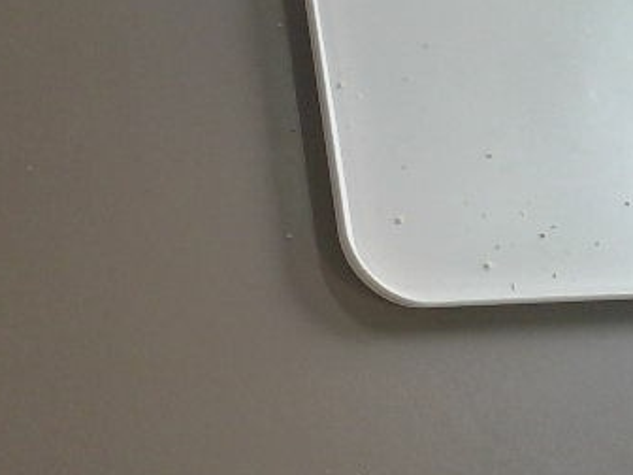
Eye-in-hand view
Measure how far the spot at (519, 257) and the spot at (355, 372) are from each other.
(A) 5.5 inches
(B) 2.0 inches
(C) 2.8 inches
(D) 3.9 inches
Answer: D
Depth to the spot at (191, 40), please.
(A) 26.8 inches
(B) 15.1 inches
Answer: B
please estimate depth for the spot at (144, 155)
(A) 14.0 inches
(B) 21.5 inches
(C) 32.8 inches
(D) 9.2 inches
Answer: A
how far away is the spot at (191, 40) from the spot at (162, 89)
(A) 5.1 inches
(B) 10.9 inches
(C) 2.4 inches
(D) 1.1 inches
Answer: D
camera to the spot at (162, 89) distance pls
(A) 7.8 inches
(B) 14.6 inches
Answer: B
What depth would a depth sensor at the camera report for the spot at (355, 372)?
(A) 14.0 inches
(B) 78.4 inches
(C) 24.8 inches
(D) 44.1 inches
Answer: A
